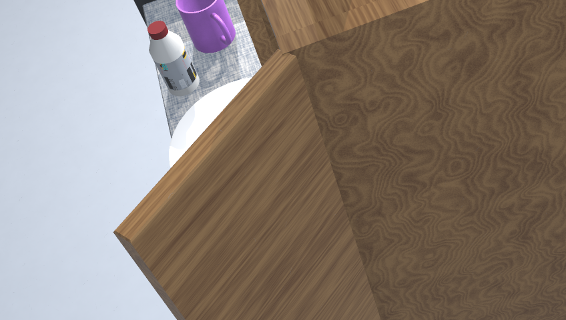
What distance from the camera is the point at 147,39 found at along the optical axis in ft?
9.473

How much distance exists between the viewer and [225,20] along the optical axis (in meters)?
1.423

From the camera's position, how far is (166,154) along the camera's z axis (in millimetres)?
2539

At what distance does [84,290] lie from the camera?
2.302 metres

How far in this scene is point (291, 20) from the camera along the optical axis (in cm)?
50.7

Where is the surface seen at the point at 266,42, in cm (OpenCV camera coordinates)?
(-1.3, -9.7, 68.8)

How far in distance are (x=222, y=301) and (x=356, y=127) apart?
0.143 metres

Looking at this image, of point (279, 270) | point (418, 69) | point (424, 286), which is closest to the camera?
point (418, 69)

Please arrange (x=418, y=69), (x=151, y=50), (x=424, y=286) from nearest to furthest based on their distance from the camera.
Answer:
(x=418, y=69) → (x=424, y=286) → (x=151, y=50)

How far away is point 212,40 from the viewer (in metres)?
1.430

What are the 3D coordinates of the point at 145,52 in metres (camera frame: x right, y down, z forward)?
(-0.467, -0.367, 2.849)

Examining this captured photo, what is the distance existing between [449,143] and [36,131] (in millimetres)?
2338

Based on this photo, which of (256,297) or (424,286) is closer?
(256,297)

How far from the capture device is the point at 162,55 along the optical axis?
1333 mm

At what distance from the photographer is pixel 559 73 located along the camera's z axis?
0.567 meters

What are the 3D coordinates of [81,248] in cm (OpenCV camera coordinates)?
(-57.5, 25.3, 239.4)

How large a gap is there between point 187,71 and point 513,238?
781mm

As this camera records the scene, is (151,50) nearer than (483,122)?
No

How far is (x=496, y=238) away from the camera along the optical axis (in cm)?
70.2

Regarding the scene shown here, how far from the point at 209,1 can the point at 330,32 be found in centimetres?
99.8

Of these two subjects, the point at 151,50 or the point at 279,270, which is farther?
the point at 151,50

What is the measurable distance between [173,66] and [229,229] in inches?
34.76

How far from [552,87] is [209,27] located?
2.966 ft
